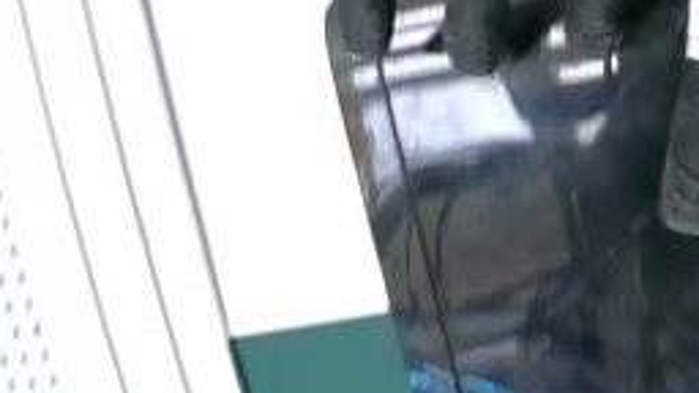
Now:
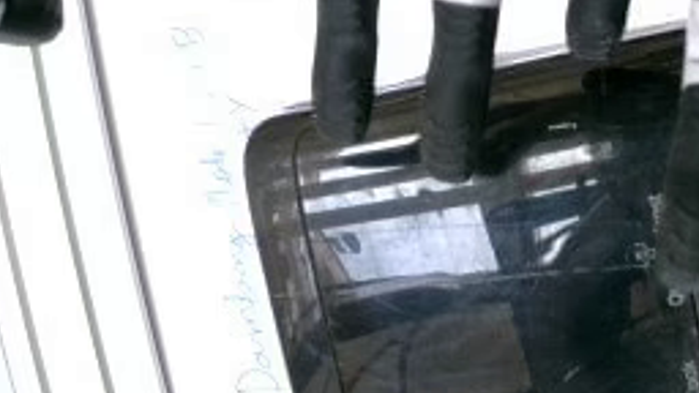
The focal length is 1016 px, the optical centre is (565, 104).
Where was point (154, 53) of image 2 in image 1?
out of view
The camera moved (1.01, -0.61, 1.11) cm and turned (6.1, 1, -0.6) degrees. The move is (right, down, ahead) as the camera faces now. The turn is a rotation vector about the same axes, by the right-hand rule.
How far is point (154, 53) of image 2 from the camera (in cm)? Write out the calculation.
In image 1: out of view, so can't triangulate
Depth by eye ≈ 65.6 cm
